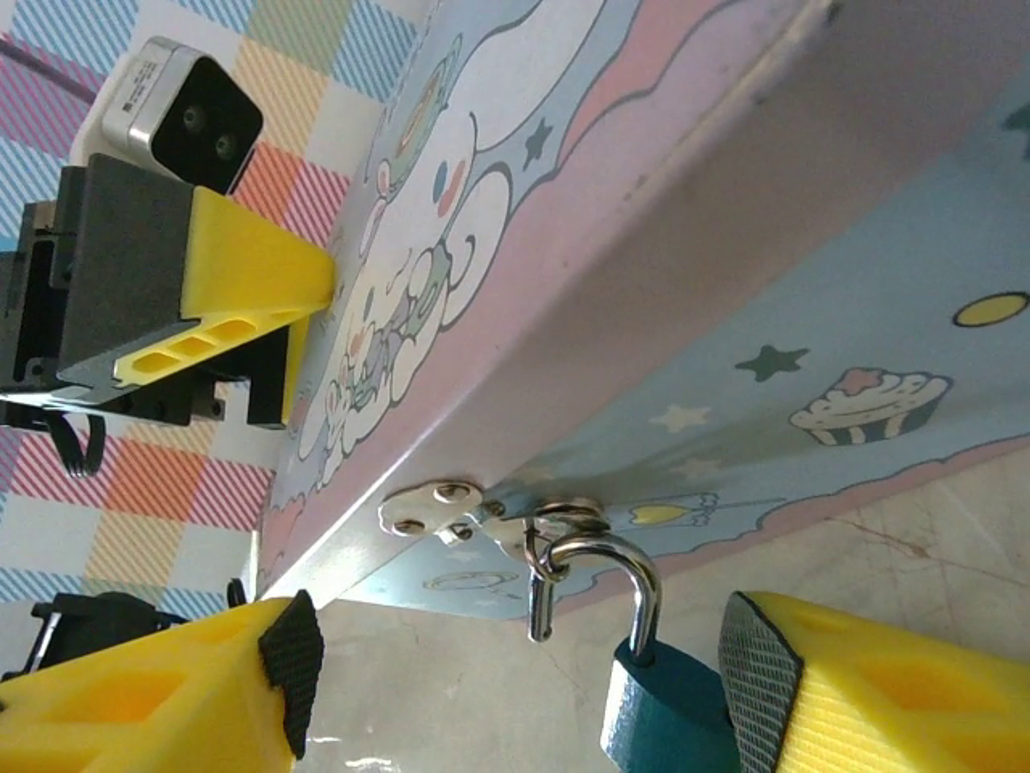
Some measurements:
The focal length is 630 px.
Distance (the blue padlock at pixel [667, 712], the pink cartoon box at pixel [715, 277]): 0.07m
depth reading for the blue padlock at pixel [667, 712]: 0.10m
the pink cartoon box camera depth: 0.06m
